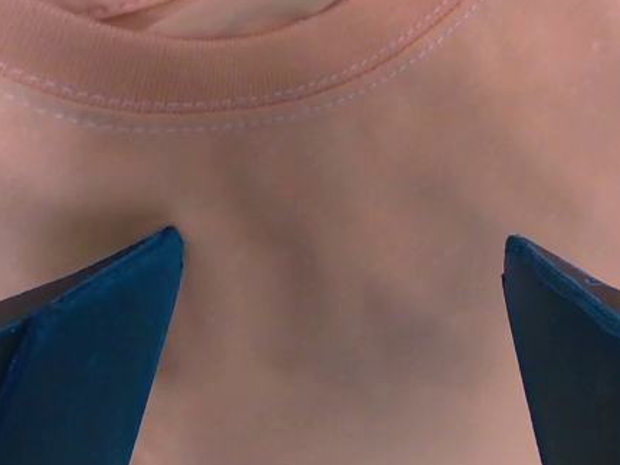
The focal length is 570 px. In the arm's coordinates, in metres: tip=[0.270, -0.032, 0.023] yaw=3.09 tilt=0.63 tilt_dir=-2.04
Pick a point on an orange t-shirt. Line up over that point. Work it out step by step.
Orange t-shirt: at (557, 46)
Going straight down, the gripper lands at: (327, 226)
Offset right in the picture ≈ 0.066 m
Offset up in the picture ≈ 0.050 m
Picture right, in the arm's axes = (cos(yaw), sin(yaw)) = (cos(3.09), sin(3.09)) = (-0.999, 0.052)
Picture up, in the arm's axes = (-sin(yaw), cos(yaw)) = (-0.052, -0.999)
Move = offset right * picture right + offset up * picture up = 0.066 * (-0.999, 0.052) + 0.050 * (-0.052, -0.999) = (-0.069, -0.047) m
Target = tip + move = (0.270, -0.032) + (-0.069, -0.047) = (0.201, -0.079) m
Length of the move = sqrt((-0.069)^2 + (-0.047)^2) = 0.083 m
Lined up before moving (within 0.02 m)? 0.083 >= 0.02, so no
